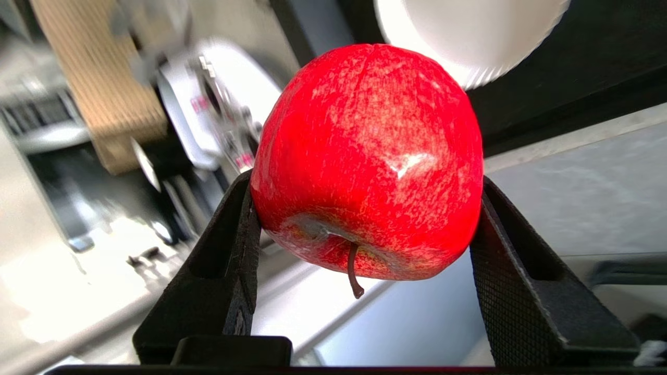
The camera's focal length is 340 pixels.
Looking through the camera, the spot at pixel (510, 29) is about 17 cm away.
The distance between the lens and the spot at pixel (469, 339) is 107 cm.
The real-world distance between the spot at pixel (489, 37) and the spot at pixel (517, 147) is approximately 6 cm.
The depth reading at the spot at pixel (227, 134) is 35 cm.
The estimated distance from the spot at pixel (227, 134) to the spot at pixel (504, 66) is 27 cm.
